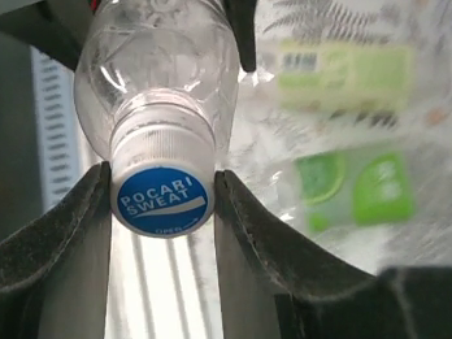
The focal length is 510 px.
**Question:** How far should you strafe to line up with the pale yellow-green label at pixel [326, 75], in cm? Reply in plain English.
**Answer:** The lateral shift required before the jaws line up with the pale yellow-green label at pixel [326, 75] is 11.8 cm right.

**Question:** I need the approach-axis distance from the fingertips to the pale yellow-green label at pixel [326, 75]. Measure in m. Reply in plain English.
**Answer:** Counting only the direction the gripper points, the pale yellow-green label at pixel [326, 75] is ahead of the jaw tips by 0.190 m.

